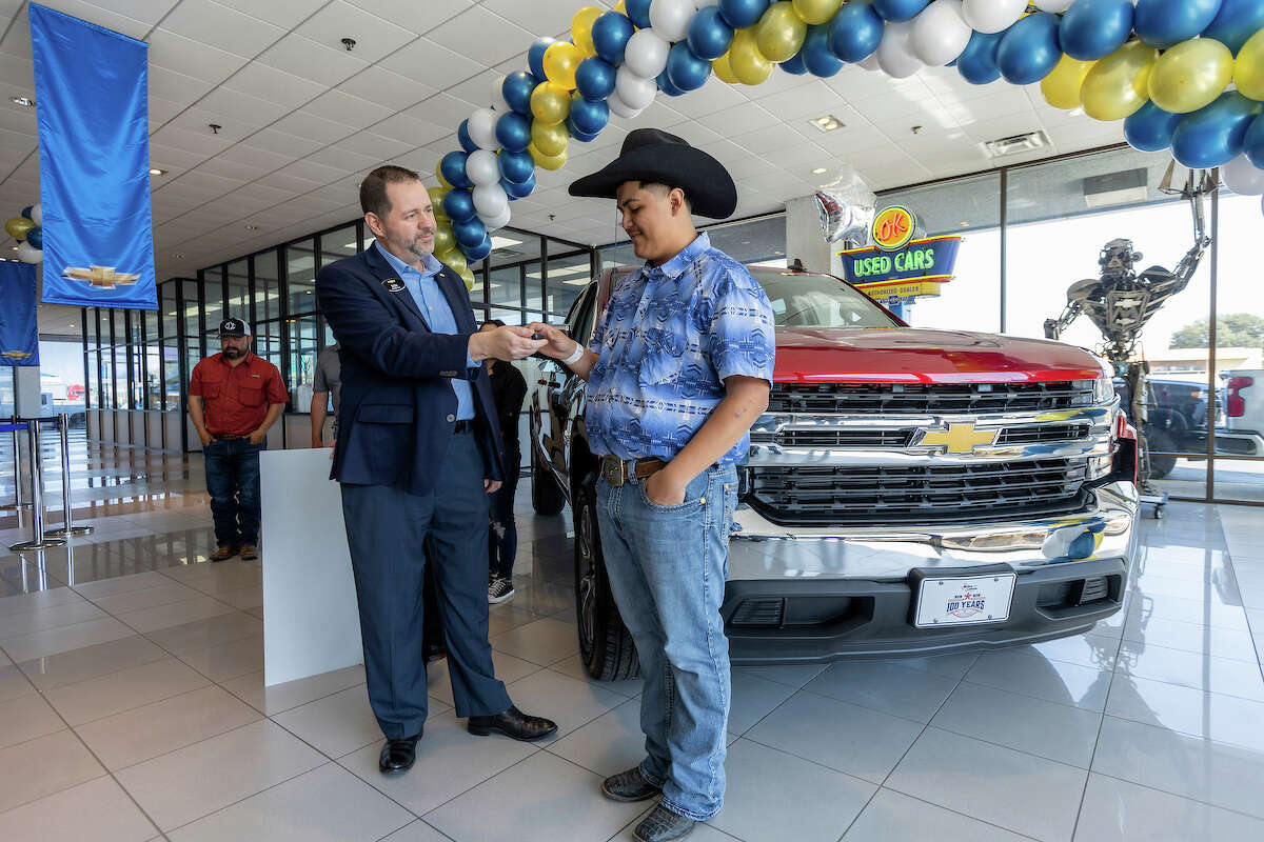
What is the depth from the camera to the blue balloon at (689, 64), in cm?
332.6
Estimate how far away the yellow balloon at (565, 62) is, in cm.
359.2
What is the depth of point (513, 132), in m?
3.871
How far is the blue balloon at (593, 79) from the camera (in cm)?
345.9
